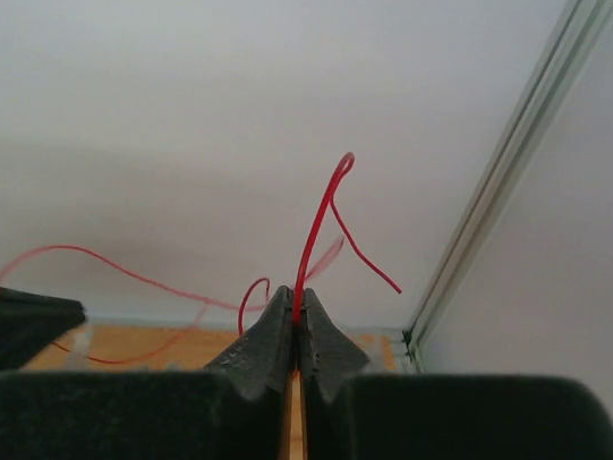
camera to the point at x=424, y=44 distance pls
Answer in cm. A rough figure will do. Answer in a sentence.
From the lens, the point at x=424, y=44 is about 52 cm away.
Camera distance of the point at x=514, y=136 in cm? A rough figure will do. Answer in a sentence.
Measured from the camera, the point at x=514, y=136 is 59 cm away.
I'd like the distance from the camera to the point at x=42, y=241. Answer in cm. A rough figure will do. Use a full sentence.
The distance from the camera to the point at x=42, y=241 comes out to 65 cm.
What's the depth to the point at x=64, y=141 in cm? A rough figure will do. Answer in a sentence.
Looking through the camera, the point at x=64, y=141 is about 55 cm away.
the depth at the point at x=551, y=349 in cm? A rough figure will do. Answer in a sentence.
In camera coordinates, the point at x=551, y=349 has a depth of 51 cm.
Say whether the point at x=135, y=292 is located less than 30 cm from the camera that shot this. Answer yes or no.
No.
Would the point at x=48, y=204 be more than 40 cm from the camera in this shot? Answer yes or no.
Yes.
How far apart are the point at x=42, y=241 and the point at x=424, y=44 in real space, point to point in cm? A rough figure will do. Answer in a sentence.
The vector from the point at x=42, y=241 to the point at x=424, y=44 has a length of 60 cm.
